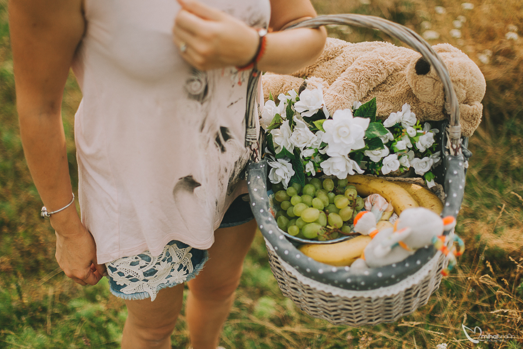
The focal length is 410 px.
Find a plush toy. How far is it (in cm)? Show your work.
Position in the image: (387, 79)
Opposite edges: (265, 74), (483, 90)
Size in the image = sqrt((483 - 265)^2 + (90 - 74)^2) = 219 px
Real size ≈ 37.1 cm
Depth = focal length * real size / size in the image = 410 * 37.1 / 219 = 69.5 cm
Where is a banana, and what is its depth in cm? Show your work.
Position in the image: (337, 250)
Opposite edges: (303, 253), (366, 246)
Size in the image = sqrt((366 - 303)^2 + (253 - 246)^2) = 63 px
Real size ≈ 8.8 cm
Depth = focal length * real size / size in the image = 410 * 8.8 / 63 = 57.3 cm
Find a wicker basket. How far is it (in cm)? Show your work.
Position in the image: (375, 282)
Opposite edges: (335, 321), (423, 40)
Size in the image = sqrt((423 - 335)^2 + (321 - 40)^2) = 294 px
Real size ≈ 38.4 cm
Depth = focal length * real size / size in the image = 410 * 38.4 / 294 = 53.6 cm
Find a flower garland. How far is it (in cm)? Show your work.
Position in the image: (342, 141)
Opposite edges: (267, 134), (438, 151)
Size in the image = sqrt((438 - 267)^2 + (151 - 134)^2) = 172 px
Real size ≈ 26.3 cm
Depth = focal length * real size / size in the image = 410 * 26.3 / 172 = 62.7 cm
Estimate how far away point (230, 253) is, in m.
0.737
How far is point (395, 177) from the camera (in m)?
0.670
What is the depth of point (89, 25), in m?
0.461
